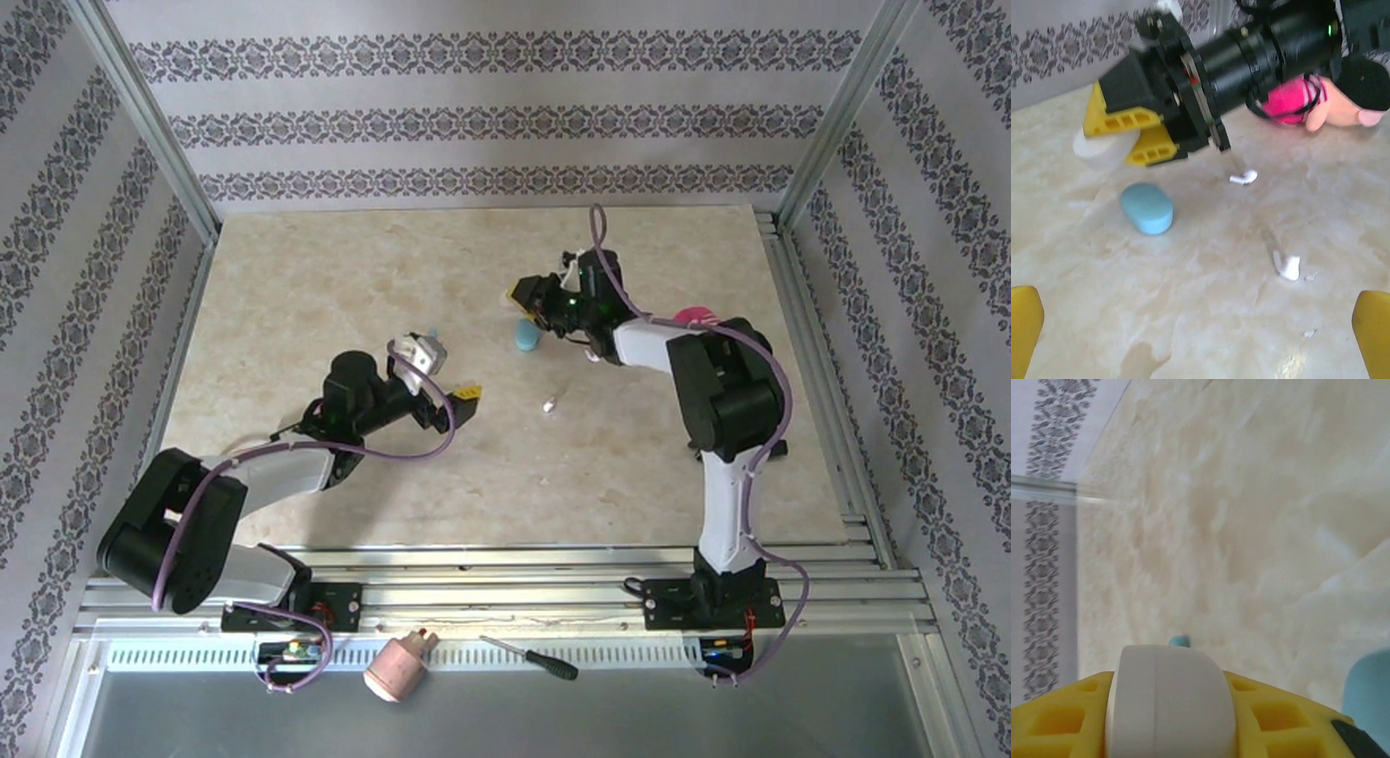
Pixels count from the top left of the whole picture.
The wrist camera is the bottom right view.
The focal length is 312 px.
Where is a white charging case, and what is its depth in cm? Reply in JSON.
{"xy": [1170, 703], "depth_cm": 6.9}
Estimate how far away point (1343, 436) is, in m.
0.14
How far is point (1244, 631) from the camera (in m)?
0.20
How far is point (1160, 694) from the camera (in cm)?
7.0
